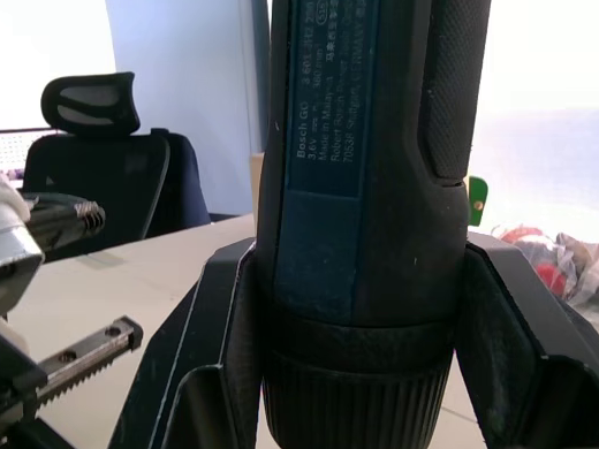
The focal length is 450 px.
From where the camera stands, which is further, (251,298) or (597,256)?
(597,256)

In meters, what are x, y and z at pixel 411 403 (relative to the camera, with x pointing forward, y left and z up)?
(0.081, -0.021, -0.033)

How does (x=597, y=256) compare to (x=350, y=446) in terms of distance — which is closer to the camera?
(x=350, y=446)

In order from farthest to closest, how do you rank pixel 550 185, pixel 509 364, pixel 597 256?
pixel 550 185, pixel 597 256, pixel 509 364

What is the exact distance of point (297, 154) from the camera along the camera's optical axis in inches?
2.80

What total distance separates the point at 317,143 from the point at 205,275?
0.101 ft

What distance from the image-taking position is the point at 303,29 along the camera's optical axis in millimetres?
67

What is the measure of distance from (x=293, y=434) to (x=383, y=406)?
0.019 m

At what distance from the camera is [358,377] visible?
0.076m

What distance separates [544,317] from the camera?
0.206 ft

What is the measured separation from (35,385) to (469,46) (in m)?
0.161

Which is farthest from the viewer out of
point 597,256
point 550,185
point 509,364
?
point 550,185

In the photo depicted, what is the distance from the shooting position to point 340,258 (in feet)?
0.235

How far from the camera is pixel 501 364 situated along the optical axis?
0.067m

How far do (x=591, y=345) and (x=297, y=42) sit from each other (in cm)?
6.0

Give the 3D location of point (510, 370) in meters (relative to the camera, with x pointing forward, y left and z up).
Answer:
(0.064, -0.031, -0.021)

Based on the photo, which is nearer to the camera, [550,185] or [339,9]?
[339,9]

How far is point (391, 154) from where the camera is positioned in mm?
67

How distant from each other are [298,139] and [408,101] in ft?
0.057

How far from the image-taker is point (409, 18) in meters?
0.063

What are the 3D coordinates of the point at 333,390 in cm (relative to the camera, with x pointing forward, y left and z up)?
(7.8, -0.6, -2.9)

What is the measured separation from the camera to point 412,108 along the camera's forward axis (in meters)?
0.066

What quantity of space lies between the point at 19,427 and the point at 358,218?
149 mm
